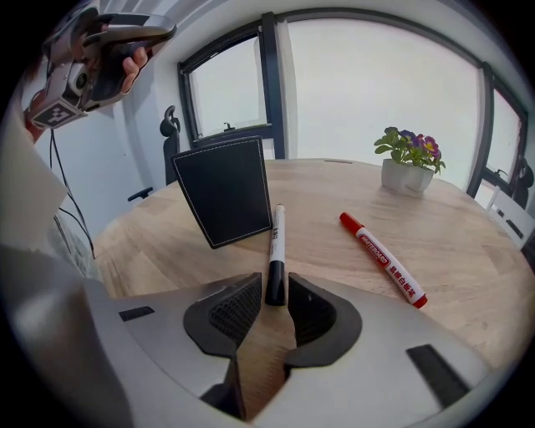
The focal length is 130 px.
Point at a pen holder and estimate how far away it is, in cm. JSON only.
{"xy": [221, 177], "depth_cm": 11.3}
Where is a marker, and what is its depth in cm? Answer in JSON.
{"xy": [354, 227], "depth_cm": 14.5}
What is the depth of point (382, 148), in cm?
21.6
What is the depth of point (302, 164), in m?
0.467
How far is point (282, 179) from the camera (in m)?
0.338
